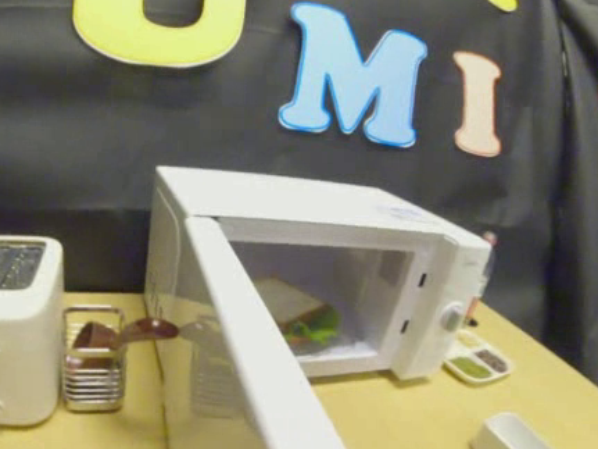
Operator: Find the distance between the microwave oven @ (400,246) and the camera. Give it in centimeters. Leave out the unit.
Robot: 58.0
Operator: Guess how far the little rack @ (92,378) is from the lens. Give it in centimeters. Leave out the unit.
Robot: 43.2
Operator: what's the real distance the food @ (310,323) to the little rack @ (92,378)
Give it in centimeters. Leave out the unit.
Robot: 34.6
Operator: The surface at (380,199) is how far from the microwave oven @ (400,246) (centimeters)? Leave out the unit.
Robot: 17.5
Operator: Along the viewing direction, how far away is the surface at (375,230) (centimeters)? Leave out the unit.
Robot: 55.0
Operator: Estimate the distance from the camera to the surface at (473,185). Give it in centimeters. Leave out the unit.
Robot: 113.1
